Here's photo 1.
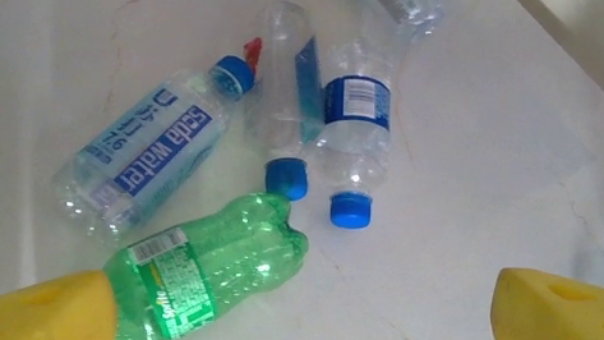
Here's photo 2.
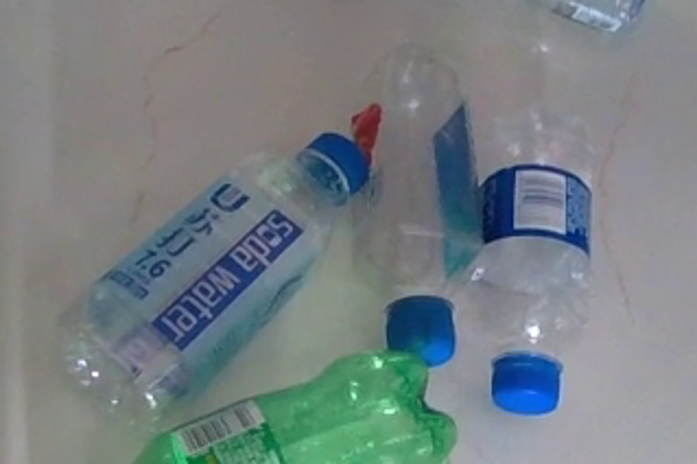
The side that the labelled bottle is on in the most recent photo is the left.
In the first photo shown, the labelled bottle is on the left.
